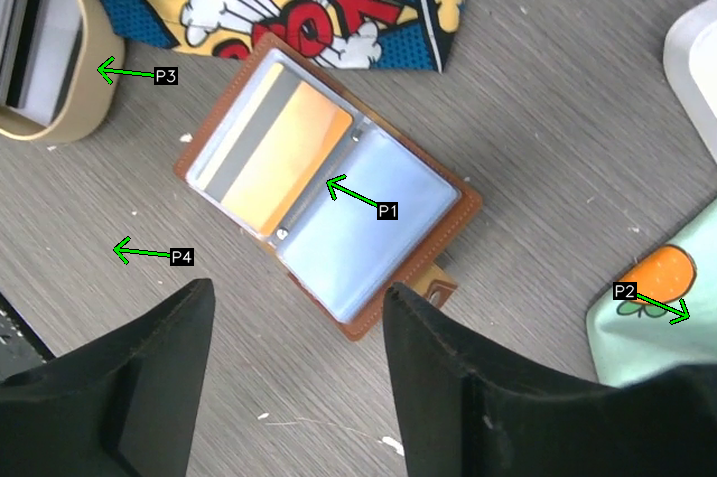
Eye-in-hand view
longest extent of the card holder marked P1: 154 millimeters
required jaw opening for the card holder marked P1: 99 millimeters
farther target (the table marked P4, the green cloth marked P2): the table
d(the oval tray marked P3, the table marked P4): 117 millimeters
